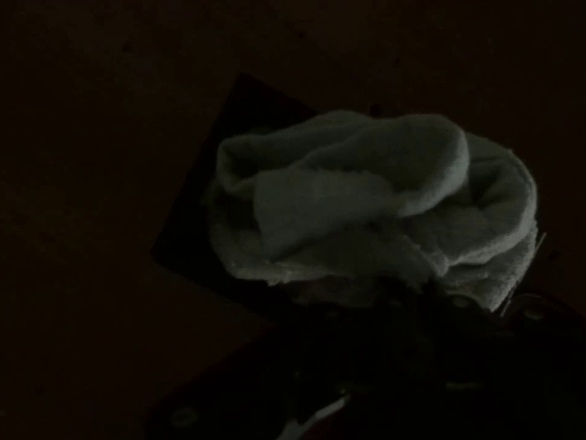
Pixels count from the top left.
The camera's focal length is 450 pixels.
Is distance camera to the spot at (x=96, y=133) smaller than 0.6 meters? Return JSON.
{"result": true}
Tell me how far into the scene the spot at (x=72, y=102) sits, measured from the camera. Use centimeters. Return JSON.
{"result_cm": 30.6}
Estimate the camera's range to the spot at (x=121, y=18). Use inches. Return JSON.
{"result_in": 11.7}
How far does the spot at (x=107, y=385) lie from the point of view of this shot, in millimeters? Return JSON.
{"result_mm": 328}
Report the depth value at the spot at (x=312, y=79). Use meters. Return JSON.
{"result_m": 0.295}
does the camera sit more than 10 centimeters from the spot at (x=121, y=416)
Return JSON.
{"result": true}
